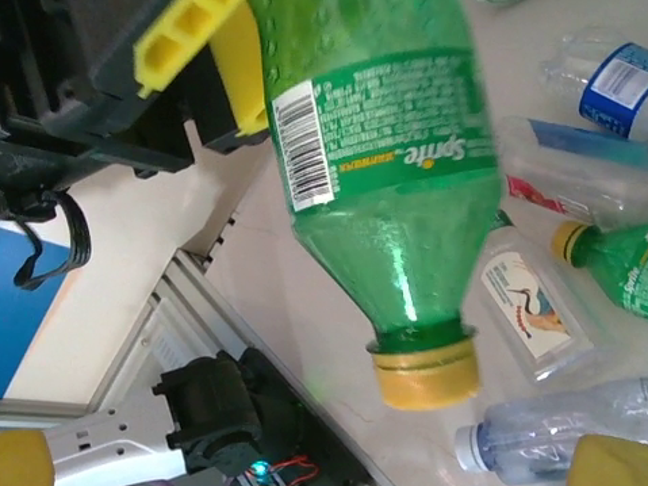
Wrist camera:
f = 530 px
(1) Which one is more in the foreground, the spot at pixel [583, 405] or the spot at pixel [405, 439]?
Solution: The closer one is the spot at pixel [583, 405].
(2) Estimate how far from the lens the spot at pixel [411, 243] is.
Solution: The camera is 13.1 centimeters from the spot at pixel [411, 243].
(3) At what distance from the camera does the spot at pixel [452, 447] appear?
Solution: The camera is 42.0 centimeters from the spot at pixel [452, 447].
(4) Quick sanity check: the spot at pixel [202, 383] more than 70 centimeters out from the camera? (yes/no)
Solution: no
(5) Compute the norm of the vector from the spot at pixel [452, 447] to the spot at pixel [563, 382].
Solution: Looks like 10.1 centimeters.
